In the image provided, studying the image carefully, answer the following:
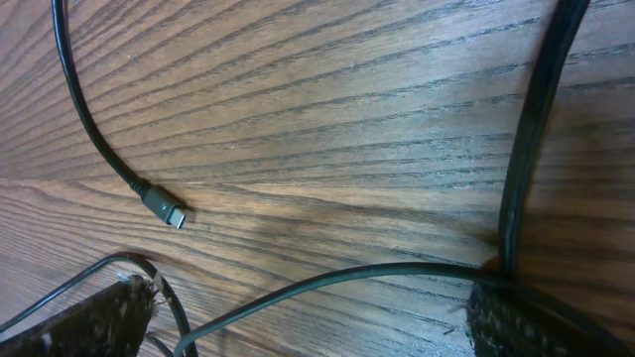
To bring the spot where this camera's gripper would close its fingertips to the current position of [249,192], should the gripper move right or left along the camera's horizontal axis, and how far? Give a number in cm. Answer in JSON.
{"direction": "left", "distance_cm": 2.7}

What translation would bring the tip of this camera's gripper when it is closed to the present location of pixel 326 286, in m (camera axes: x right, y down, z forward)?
(0.005, 0.007, 0.029)

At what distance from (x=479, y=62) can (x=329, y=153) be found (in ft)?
0.172

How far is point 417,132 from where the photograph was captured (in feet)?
0.317

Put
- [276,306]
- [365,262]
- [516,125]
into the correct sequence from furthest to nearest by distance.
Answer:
1. [276,306]
2. [365,262]
3. [516,125]

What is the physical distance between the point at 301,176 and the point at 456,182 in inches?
2.11

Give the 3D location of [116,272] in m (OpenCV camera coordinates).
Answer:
(-0.126, 0.060, 0.202)

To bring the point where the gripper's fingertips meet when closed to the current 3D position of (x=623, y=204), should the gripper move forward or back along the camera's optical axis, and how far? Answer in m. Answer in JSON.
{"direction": "back", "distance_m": 0.019}

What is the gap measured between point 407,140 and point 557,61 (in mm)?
41

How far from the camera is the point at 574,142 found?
0.078 m

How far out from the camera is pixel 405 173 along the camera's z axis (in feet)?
0.331

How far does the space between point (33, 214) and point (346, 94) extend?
0.923 ft

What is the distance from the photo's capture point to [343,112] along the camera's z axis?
0.352 feet

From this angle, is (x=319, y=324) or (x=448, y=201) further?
(x=319, y=324)

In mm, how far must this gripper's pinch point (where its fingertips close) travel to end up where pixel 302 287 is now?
34

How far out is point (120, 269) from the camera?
19.9cm

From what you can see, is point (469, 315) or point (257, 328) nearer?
point (469, 315)

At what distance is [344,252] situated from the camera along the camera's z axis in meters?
0.117

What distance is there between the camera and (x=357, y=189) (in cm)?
11.0

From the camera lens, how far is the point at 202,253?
0.515 feet

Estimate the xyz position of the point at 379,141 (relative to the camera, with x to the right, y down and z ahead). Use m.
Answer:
(0.021, -0.011, 0.103)

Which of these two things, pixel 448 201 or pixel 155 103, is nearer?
pixel 448 201

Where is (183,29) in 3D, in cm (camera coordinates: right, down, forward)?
(-5.7, -6.4, 13.7)

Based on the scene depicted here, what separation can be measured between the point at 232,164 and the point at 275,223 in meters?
0.031

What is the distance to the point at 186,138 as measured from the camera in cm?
14.8

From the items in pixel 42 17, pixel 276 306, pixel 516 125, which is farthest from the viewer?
pixel 42 17
